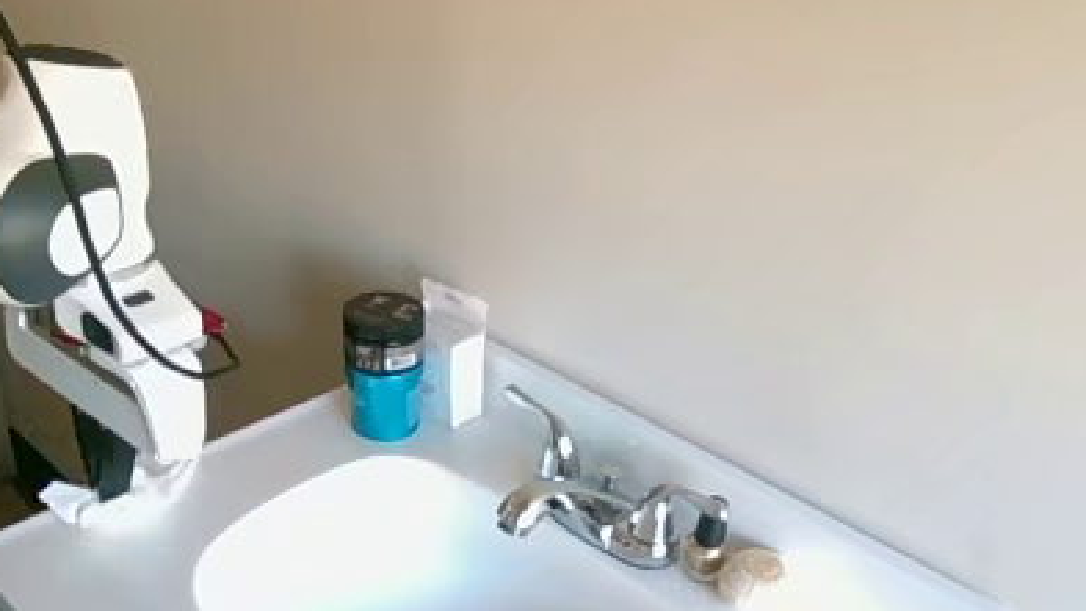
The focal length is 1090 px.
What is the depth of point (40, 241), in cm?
60.1
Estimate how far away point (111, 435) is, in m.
0.796
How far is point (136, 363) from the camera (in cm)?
71.0
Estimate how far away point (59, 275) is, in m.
0.620
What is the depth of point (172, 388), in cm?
72.2
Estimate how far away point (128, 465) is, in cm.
83.2
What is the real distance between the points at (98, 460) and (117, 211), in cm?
23.0
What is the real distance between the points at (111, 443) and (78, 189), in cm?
23.8
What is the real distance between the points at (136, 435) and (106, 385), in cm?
4.1
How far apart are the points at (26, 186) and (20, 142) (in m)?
0.033
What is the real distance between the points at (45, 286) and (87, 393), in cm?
16.8
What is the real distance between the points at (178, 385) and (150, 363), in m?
0.023
